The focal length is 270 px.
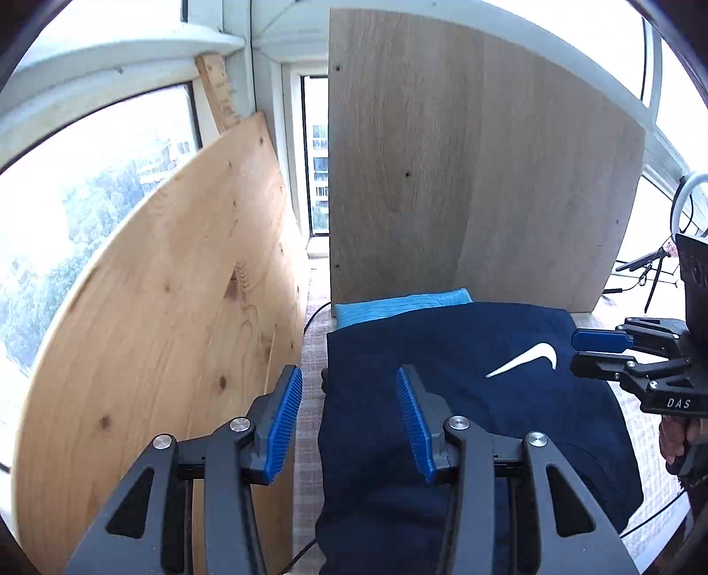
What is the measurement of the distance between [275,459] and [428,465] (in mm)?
49

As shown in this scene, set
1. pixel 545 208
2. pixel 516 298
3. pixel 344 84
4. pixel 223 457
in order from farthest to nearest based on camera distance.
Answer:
pixel 516 298
pixel 545 208
pixel 344 84
pixel 223 457

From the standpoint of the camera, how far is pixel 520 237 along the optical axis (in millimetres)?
340

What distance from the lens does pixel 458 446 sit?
7.3 cm

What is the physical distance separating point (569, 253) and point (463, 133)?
0.973 feet

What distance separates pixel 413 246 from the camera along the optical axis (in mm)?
354

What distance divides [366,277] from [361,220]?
0.089m

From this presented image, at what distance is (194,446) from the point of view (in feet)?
0.246

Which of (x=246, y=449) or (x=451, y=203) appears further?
(x=451, y=203)

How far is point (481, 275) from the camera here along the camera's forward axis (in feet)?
1.270

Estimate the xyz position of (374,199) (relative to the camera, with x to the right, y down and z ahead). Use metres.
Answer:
(0.030, -0.120, 0.310)

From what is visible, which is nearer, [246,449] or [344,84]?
[246,449]

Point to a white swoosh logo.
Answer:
(542, 353)

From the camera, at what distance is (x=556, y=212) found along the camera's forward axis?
306 mm

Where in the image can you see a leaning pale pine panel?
[177, 309]

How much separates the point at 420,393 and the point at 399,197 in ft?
0.862

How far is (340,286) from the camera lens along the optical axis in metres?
0.402

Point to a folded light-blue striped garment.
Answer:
(398, 303)

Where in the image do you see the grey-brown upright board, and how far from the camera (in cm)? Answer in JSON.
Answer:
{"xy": [477, 155], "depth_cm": 26.4}

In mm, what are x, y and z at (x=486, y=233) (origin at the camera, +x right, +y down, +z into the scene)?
(191, -92, 338)

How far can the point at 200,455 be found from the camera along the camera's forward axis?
71 millimetres
